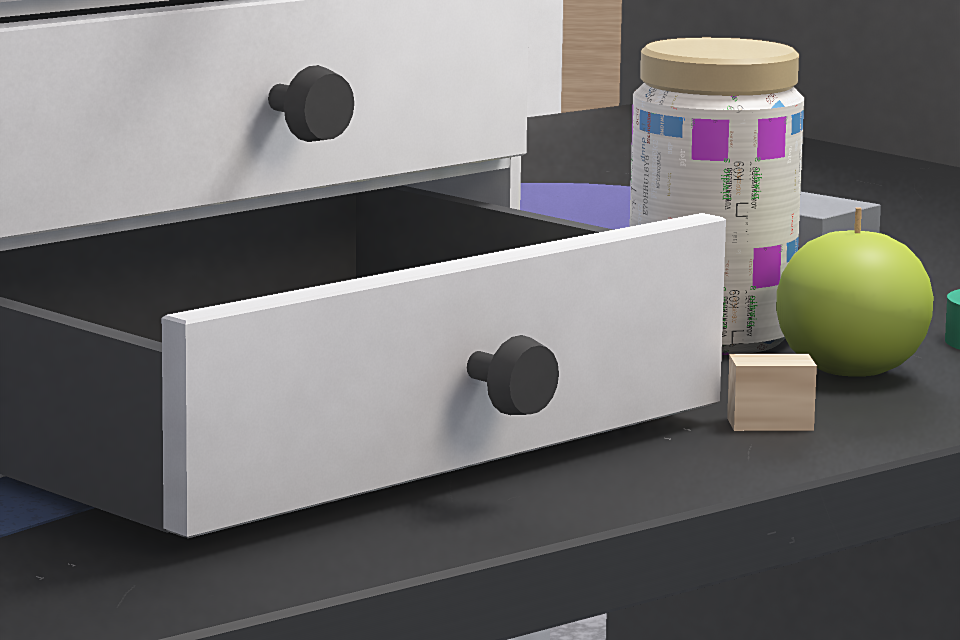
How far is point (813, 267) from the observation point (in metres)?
1.215

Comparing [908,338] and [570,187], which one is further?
[570,187]

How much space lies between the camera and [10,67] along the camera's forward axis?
1.033m

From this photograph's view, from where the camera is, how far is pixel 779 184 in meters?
1.252

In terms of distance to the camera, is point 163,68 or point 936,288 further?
point 936,288

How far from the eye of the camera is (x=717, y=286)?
1.149 metres

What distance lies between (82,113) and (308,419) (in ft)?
0.454

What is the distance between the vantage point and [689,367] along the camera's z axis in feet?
3.758

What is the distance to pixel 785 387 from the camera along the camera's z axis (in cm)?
115.0

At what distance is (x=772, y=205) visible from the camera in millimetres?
1252

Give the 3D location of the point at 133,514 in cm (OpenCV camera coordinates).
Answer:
(-11.3, 6.4, 100.7)

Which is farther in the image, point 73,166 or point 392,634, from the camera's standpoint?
point 73,166

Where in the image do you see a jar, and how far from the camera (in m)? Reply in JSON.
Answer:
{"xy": [724, 163], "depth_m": 1.241}

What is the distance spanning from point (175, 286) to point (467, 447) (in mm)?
197

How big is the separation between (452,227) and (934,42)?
54.6 centimetres

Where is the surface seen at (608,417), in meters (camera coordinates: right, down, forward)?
(0.047, 0.035, 1.118)

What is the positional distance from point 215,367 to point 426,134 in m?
0.222

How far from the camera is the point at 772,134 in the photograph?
1.244m
